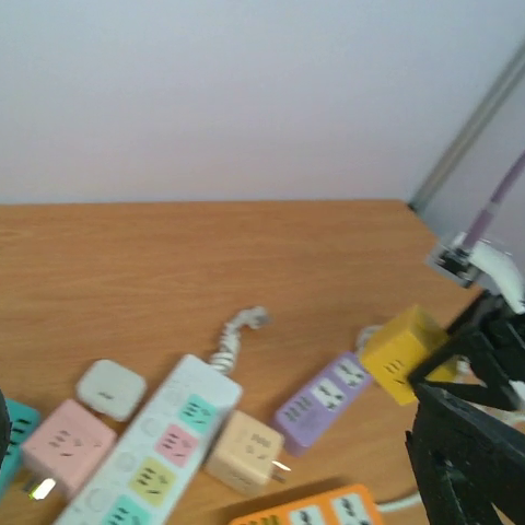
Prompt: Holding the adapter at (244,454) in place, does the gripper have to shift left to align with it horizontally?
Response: No.

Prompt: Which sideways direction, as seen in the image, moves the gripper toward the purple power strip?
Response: Right.

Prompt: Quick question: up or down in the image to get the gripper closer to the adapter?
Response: Down.

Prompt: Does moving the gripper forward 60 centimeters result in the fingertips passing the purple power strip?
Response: Yes.

